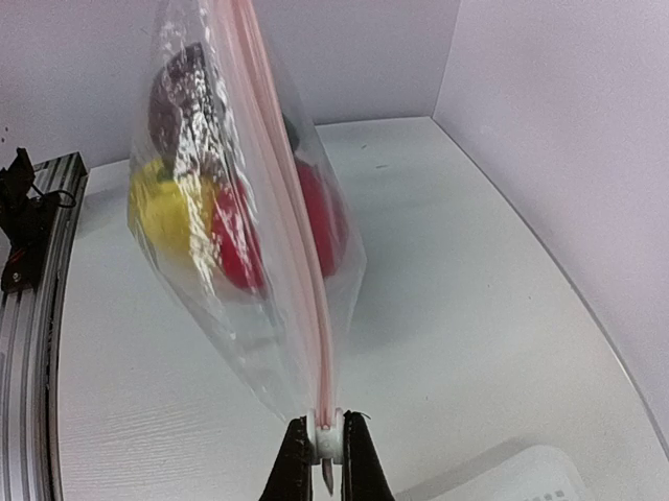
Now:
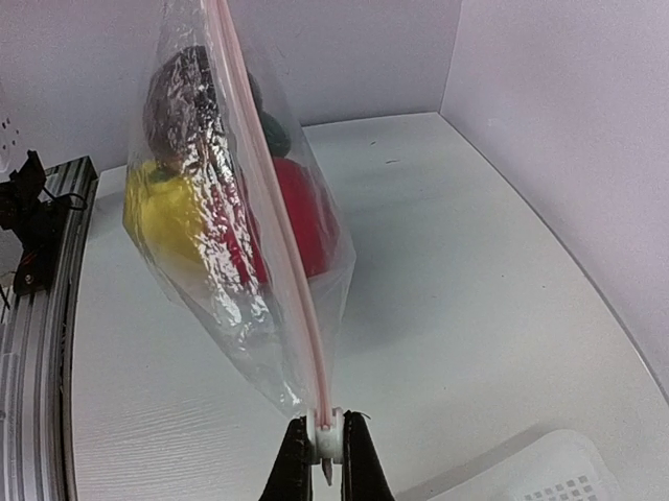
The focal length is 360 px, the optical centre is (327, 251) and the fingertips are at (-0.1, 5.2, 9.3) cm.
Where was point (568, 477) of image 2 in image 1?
[545, 490]
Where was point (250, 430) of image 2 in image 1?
[234, 434]
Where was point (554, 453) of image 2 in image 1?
[533, 467]
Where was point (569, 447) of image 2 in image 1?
[548, 461]
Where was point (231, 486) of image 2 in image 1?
[213, 490]
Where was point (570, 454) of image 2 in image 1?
[549, 468]
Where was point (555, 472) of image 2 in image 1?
[534, 484]
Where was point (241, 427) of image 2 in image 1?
[226, 431]
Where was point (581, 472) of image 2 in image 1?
[558, 486]
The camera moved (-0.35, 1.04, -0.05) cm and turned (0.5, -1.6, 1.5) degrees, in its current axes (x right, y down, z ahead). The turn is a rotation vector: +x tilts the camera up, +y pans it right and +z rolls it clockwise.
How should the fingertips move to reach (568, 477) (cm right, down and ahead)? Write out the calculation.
In image 1: (545, 490)
Lens distortion: too large to triangulate
Depth: about 21.0 cm
Right of the camera: about 20.0 cm
Down from the camera: about 18.8 cm
From the fingertips = (right, down, depth) - fingertips = (20.0, 18.8, 21.0) - (-0.1, 5.2, 9.3) = (20.1, 13.6, 11.7) cm
Would closing now pinch that exact spot? no
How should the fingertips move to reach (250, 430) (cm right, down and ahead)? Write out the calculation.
In image 1: (234, 434)
Lens distortion: too large to triangulate
Depth: about 31.6 cm
Right of the camera: about -7.5 cm
Down from the camera: about 17.5 cm
From the fingertips = (right, down, depth) - fingertips = (-7.5, 17.5, 31.6) - (-0.1, 5.2, 9.3) = (-7.4, 12.3, 22.3) cm
Would closing now pinch that exact spot? no
